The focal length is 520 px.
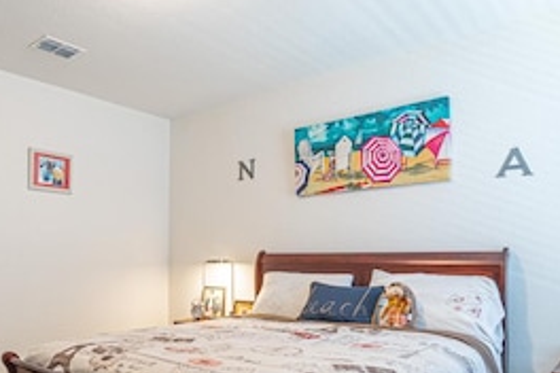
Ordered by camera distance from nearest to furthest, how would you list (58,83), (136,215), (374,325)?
(374,325) < (58,83) < (136,215)

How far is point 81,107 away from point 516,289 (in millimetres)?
3231

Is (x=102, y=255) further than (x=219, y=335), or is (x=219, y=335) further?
(x=102, y=255)

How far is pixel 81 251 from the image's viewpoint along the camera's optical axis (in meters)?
3.92

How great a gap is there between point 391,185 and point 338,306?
93cm

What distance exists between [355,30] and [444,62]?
2.06ft

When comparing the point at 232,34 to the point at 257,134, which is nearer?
the point at 232,34

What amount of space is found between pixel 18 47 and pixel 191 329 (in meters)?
2.08

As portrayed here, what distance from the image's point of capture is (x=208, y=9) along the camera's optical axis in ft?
9.64

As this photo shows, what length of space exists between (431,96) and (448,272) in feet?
3.64

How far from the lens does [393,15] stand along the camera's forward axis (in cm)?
326

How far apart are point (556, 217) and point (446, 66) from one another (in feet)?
3.60

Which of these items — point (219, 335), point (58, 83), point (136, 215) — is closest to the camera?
point (219, 335)

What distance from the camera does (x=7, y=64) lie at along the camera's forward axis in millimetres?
3362

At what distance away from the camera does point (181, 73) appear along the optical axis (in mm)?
3800

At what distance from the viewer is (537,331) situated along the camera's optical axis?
319cm

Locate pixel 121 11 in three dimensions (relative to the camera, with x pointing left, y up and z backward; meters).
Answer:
(0.89, 0.95, -2.85)

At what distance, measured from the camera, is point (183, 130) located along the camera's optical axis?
4817mm

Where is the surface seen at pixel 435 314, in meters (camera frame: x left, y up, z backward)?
(-0.78, -0.70, -2.97)

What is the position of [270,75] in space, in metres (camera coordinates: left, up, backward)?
(0.13, 0.79, -4.03)

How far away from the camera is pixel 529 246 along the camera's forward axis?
129 inches

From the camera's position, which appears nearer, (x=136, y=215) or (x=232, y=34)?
(x=232, y=34)

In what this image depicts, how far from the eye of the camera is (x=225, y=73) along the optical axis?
3896mm
